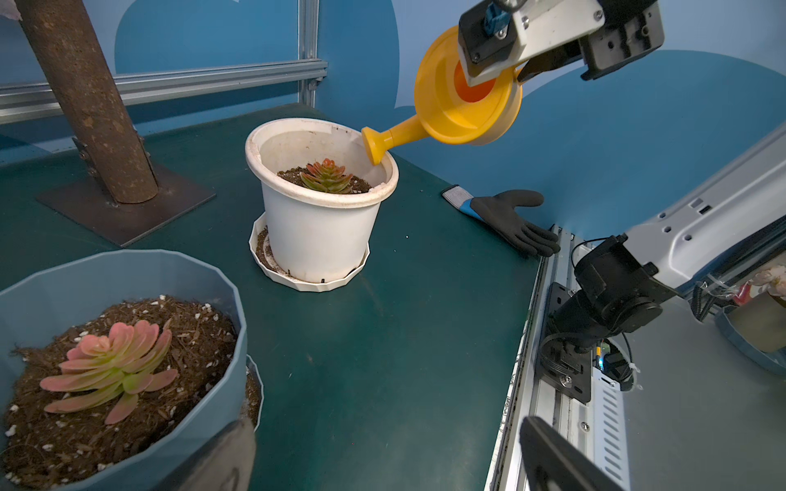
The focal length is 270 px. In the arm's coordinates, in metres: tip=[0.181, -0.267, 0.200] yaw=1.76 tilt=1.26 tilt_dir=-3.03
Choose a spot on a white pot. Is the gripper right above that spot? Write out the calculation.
White pot: at (318, 237)
Spot straight below the gripper: below the picture
Error right in the picture: about -0.052 m
Error up in the picture: about 0.200 m
Picture right, in the arm's axes = (cos(yaw), sin(yaw)) = (cos(1.76), sin(1.76)) = (-0.188, 0.982)
Picture up, in the arm's axes = (-sin(yaw), cos(yaw)) = (-0.982, -0.188)
Move = error right * picture right + error up * picture up = -0.052 * (-0.188, 0.982) + 0.200 * (-0.982, -0.188) = (-0.187, -0.089) m
New position = tip + move = (0.181, -0.267) + (-0.187, -0.089) = (-0.006, -0.356) m
Distance to move = sqrt((-0.187)^2 + (-0.089)^2) = 0.207 m
Lined up (within 0.02 m)? 0.207 >= 0.02, so no
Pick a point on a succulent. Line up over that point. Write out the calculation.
Succulent: at (326, 176)
Spot straight below the gripper: below the picture
Error right in the picture: about -0.055 m
Error up in the picture: about 0.259 m
Picture right, in the arm's axes = (cos(yaw), sin(yaw)) = (cos(1.76), sin(1.76)) = (-0.188, 0.982)
Picture up, in the arm's axes = (-sin(yaw), cos(yaw)) = (-0.982, -0.188)
Move = error right * picture right + error up * picture up = -0.055 * (-0.188, 0.982) + 0.259 * (-0.982, -0.188) = (-0.244, -0.103) m
New position = tip + move = (0.181, -0.267) + (-0.244, -0.103) = (-0.063, -0.370) m
Distance to move = sqrt((-0.244)^2 + (-0.103)^2) = 0.265 m
Lined up already (within 0.02 m)? 0.265 >= 0.02, so no
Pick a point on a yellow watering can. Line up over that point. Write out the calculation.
Yellow watering can: at (463, 106)
Spot straight below the gripper: below the picture
Error right in the picture: about 0.067 m
Error up in the picture: about 0.254 m
Picture right, in the arm's axes = (cos(yaw), sin(yaw)) = (cos(1.76), sin(1.76)) = (-0.188, 0.982)
Picture up, in the arm's axes = (-sin(yaw), cos(yaw)) = (-0.982, -0.188)
Move = error right * picture right + error up * picture up = 0.067 * (-0.188, 0.982) + 0.254 * (-0.982, -0.188) = (-0.262, 0.018) m
New position = tip + move = (0.181, -0.267) + (-0.262, 0.018) = (-0.081, -0.249) m
Distance to move = sqrt((-0.262)^2 + 0.018^2) = 0.263 m
Lined up already (within 0.02 m)? 0.263 >= 0.02, so no
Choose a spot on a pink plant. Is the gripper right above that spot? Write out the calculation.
Pink plant: at (111, 365)
Spot straight below the gripper: below the picture
Error right in the picture: about -0.149 m
Error up in the picture: about 0.046 m
Picture right, in the arm's axes = (cos(yaw), sin(yaw)) = (cos(1.76), sin(1.76)) = (-0.188, 0.982)
Picture up, in the arm's axes = (-sin(yaw), cos(yaw)) = (-0.982, -0.188)
Move = error right * picture right + error up * picture up = -0.149 * (-0.188, 0.982) + 0.046 * (-0.982, -0.188) = (-0.017, -0.155) m
New position = tip + move = (0.181, -0.267) + (-0.017, -0.155) = (0.164, -0.422) m
Distance to move = sqrt((-0.017)^2 + (-0.155)^2) = 0.156 m
Lined up (within 0.02 m)? 0.156 >= 0.02, so no
